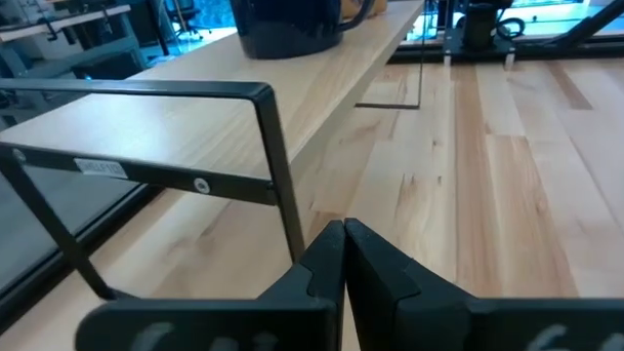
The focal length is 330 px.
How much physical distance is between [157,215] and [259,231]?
12.5 cm

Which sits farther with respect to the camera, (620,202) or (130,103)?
(620,202)

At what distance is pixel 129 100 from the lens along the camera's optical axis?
0.213 m

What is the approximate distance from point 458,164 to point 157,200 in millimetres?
339

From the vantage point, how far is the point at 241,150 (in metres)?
0.140

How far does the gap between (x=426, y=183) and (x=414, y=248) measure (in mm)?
96

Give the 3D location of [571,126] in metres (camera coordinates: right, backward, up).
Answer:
(0.314, -0.400, 0.059)

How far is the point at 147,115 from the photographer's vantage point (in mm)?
187

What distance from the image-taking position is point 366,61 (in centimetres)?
22.4

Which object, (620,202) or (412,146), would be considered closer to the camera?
(620,202)

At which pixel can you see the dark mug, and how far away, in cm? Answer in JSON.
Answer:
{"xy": [288, 20], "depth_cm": 23.9}

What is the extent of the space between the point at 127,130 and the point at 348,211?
8.11 inches

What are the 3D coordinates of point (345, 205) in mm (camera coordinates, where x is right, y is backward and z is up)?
(33, -328, -30)

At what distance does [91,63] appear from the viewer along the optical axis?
2.571 meters

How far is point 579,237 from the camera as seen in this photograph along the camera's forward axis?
0.260m

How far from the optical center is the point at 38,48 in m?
2.467

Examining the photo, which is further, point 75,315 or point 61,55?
point 61,55

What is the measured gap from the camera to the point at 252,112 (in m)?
0.171
